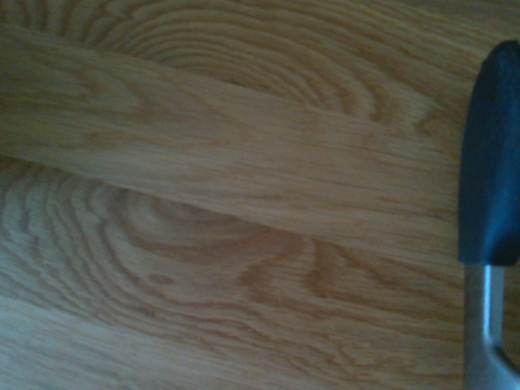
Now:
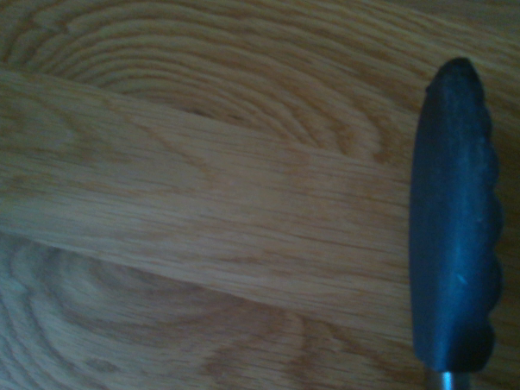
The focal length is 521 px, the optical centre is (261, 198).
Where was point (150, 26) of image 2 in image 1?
[195, 15]
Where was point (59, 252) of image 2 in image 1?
[127, 191]
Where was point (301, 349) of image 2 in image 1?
[315, 264]
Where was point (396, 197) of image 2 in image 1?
[388, 148]
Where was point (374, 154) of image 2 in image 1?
[370, 115]
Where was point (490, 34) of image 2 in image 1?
[461, 22]
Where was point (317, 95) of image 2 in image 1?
[327, 69]
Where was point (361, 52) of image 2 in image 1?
[361, 35]
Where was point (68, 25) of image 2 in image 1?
[133, 13]
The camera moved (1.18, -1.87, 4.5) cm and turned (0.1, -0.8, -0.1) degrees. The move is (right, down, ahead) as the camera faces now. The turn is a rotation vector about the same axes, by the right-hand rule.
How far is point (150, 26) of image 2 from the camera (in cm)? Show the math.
Same point in image 1: (195, 15)
Lens distortion: small
Without the rotation = (195, 15) rotated by (-0.1, 0.8, 0.1) degrees = (203, 16)
Disparity in x = 203 − 150 = 53 px
Pixels from centre = 203 − 261 = -58 px
Depth = (focal length × move right − pixels from centre × move ahead) / disparity = (521 × 1.18 − (-58) × 4.5) / 53 = (614.78 − (-261)) / 53 = 875.78 / 53 = 16.5 cm
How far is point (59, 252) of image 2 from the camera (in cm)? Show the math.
Same point in image 1: (127, 191)
Lens distortion: small
Without the rotation = (127, 191) rotated by (-0.1, 0.8, 0.1) degrees = (135, 192)
Disparity in x = 135 − 59 = 76 px
Pixels from centre = 135 − 261 = -126 px
Depth = (focal length × move right − pixels from centre × move ahead) / disparity = (521 × 1.18 − (-126) × 4.5) / 76 = (614.78 − (-567)) / 76 = 1181.78 / 76 = 15.5 cm
